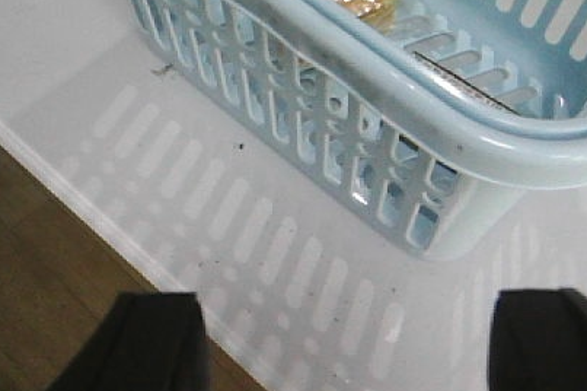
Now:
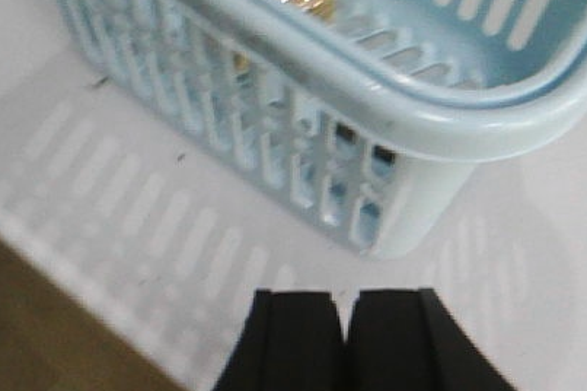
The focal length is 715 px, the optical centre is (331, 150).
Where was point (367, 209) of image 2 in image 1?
[423, 213]
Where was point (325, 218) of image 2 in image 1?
[381, 217]
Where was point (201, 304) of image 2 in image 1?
[254, 289]
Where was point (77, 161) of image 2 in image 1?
[144, 143]
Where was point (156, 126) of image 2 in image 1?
[218, 113]
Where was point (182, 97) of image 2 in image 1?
[245, 90]
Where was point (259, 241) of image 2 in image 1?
[312, 232]
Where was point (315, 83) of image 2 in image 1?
[385, 103]
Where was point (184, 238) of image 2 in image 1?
[240, 225]
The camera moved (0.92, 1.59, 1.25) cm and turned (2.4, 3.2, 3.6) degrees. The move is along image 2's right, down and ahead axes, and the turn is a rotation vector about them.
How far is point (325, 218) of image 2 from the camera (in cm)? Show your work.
In image 1: (381, 217)
Lens distortion: small
Corrected for the turn = (381, 217) rotated by (-2.4, -3.2, -3.6) degrees = (346, 245)
Parallax in y = 245 - 218 = 27 px
Pixels from centre = 245 - 150 = 95 px
Depth = (focal length * move down - pixels from centre * move ahead) / parallax = (715 * 1.59 - 95 * 1.25) / 27 = (1136.85 - 118.75) / 27 = 1018.1 / 27 = 37.7 cm
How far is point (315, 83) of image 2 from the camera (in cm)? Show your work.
In image 1: (385, 103)
Lens distortion: small
Corrected for the turn = (385, 103) rotated by (-2.4, -3.2, -3.6) degrees = (343, 131)
Parallax in y = 131 - 83 = 48 px
Pixels from centre = 131 - 150 = -19 px
Depth = (focal length * move down - pixels from centre * move ahead) / parallax = (715 * 1.59 - (-19) * 1.25) / 48 = (1136.85 - (-23.75)) / 48 = 1160.6 / 48 = 24.2 cm
